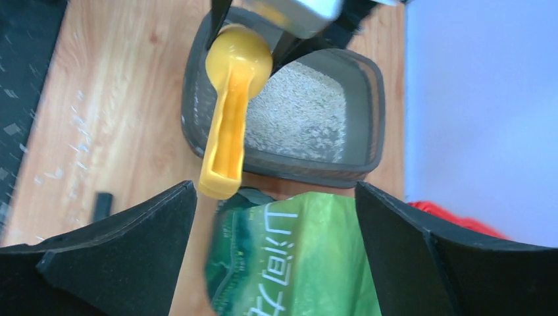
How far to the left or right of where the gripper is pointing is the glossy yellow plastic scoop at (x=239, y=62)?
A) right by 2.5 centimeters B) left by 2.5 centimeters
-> B
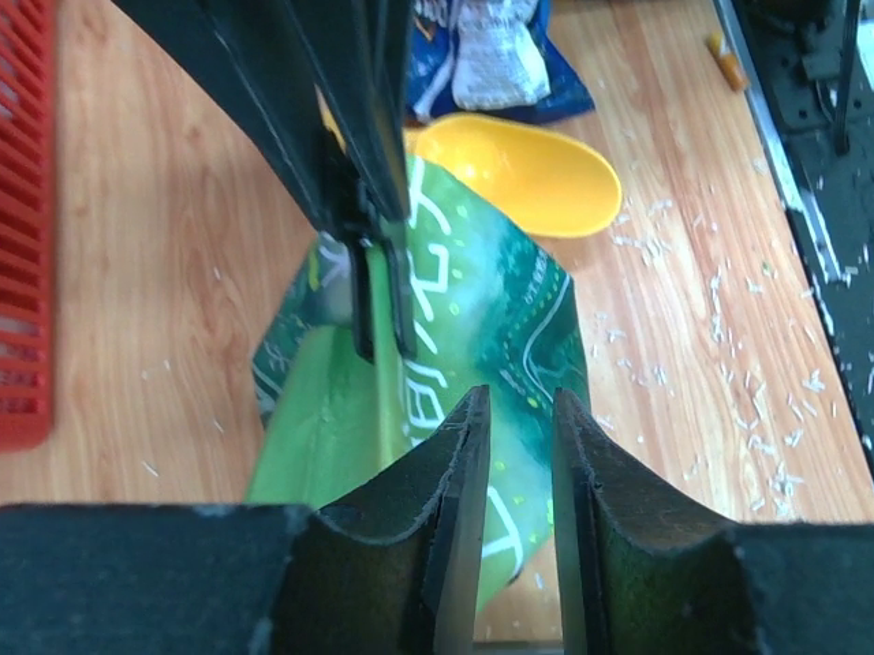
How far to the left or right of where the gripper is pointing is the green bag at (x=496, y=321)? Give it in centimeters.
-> left by 1.1 centimeters
